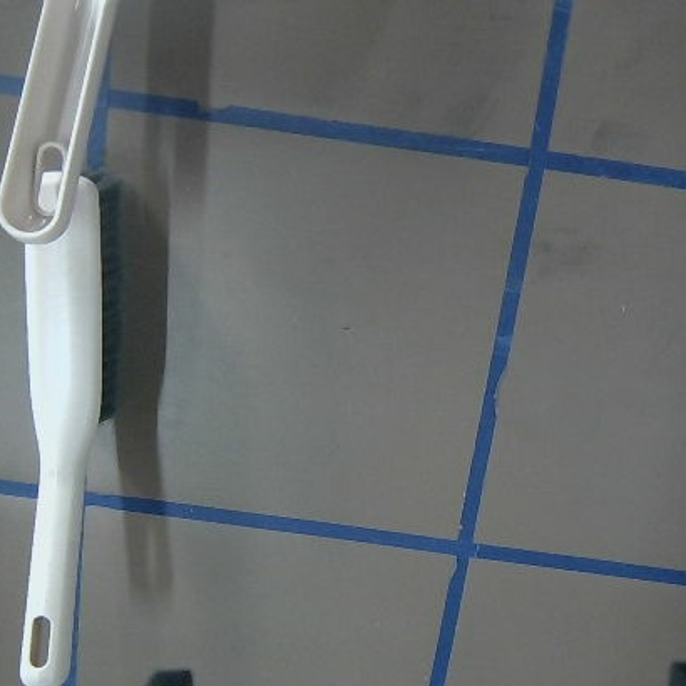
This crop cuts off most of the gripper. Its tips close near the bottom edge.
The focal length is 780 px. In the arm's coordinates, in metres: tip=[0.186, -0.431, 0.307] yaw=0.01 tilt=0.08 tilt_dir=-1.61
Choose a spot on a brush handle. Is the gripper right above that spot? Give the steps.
Brush handle: pixel (62, 268)
Going straight down, the gripper lands at: (395, 401)
Gap right in the image ≈ -0.170 m
Gap up in the image ≈ 0.085 m
Image right, in the arm's axes = (cos(yaw), sin(yaw)) = (cos(0.01), sin(0.01)) = (1.000, 0.010)
Image up, in the arm's axes = (-sin(yaw), cos(yaw)) = (-0.010, 1.000)
Move = gap right × image right + gap up × image up = -0.170 × (1.000, 0.010) + 0.085 × (-0.010, 1.000) = (-0.171, 0.083) m
Goal = tip + move = (0.186, -0.431) + (-0.171, 0.083) = (0.015, -0.348) m
Length of the move = √((-0.171)² + 0.083²) = 0.190 m
Lined up (within 0.02 m)? 0.190 ≥ 0.02, so no
